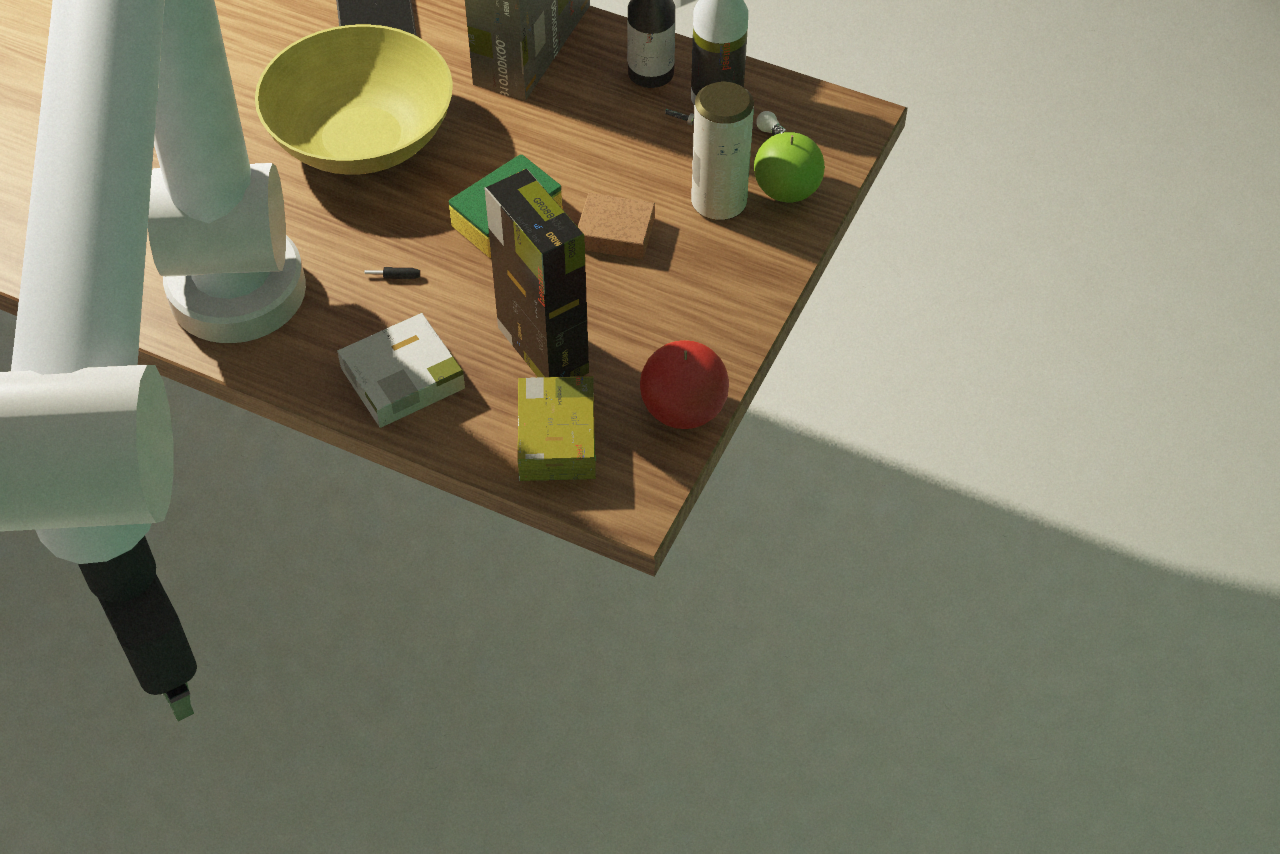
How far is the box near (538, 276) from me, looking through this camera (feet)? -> 4.8 ft
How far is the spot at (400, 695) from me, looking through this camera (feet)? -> 7.4 ft
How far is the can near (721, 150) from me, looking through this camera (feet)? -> 5.3 ft
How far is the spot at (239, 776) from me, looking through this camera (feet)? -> 7.2 ft
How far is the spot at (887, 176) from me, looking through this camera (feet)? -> 9.2 ft
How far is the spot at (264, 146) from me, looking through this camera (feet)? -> 5.8 ft
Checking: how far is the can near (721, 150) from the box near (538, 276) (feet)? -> 0.8 ft
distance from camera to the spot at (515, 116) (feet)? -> 5.8 ft
